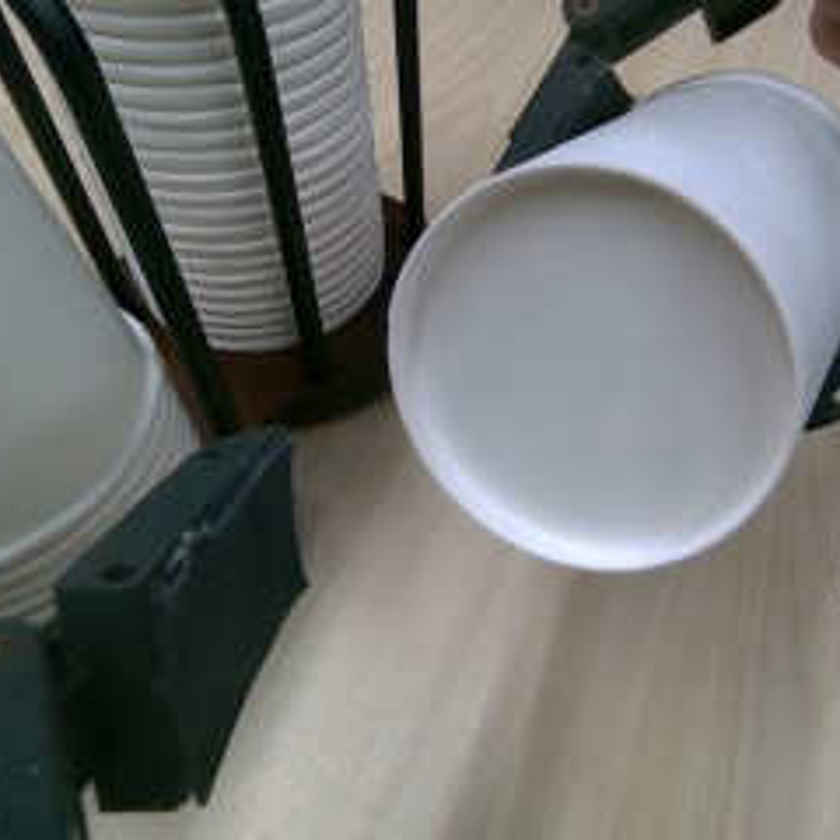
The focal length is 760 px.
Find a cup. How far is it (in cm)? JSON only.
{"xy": [631, 285], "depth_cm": 9.2}
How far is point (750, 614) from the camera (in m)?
0.188
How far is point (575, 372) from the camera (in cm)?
9.9
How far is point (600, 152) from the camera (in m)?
0.091
